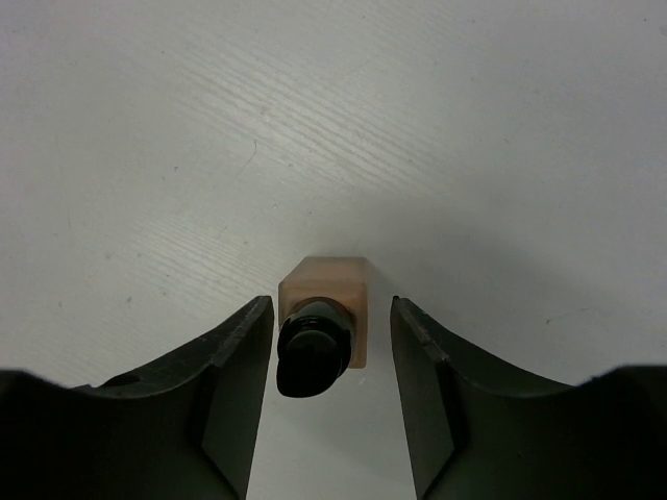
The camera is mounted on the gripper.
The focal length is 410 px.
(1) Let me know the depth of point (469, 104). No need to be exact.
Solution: 19 cm
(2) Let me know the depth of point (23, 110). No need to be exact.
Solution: 21 cm
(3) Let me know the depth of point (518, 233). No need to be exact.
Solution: 20 cm
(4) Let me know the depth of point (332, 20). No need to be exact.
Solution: 19 cm
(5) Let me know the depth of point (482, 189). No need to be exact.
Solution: 19 cm
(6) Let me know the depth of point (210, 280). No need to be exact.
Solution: 21 cm
